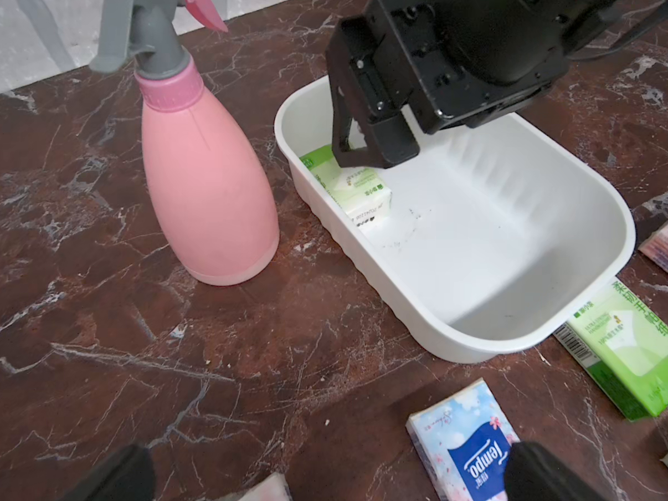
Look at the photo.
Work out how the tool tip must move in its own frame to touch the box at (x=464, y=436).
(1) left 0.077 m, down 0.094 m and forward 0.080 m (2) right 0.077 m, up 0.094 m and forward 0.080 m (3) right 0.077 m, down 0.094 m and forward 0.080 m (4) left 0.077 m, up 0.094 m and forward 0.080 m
(3) right 0.077 m, down 0.094 m and forward 0.080 m
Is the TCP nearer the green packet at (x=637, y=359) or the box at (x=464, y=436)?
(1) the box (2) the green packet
(1) the box
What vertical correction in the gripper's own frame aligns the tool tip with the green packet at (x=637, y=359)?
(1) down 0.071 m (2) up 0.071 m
(1) down 0.071 m
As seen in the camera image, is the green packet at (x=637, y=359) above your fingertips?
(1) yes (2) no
(1) yes
